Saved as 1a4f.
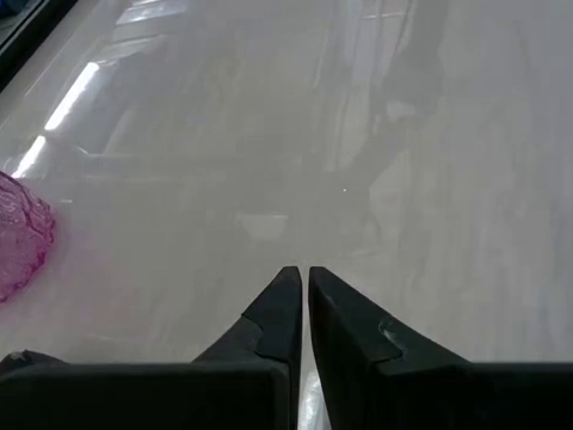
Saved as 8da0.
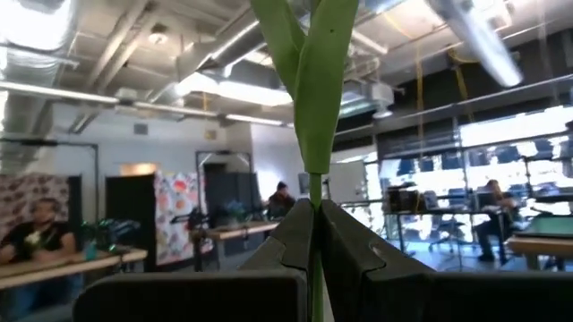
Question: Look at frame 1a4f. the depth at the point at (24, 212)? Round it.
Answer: Looking through the camera, the point at (24, 212) is about 18 centimeters away.

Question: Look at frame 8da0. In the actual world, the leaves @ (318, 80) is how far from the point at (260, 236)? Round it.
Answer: The leaves @ (318, 80) and the point at (260, 236) sit about 383 centimeters from each other.

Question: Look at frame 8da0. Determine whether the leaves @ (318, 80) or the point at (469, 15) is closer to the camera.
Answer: Comparing how far the leaves @ (318, 80) and the point at (469, 15) are from the camera, the nearer is the leaves @ (318, 80).

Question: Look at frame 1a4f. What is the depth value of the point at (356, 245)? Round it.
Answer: The point at (356, 245) is at a depth of 16 centimeters.

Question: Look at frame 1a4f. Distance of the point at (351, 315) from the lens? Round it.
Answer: The z-distance from the camera to the point at (351, 315) is 8 centimeters.

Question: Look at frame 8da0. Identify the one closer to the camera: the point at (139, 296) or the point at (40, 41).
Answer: Between the point at (139, 296) and the point at (40, 41), the one more in the foreground is the point at (139, 296).

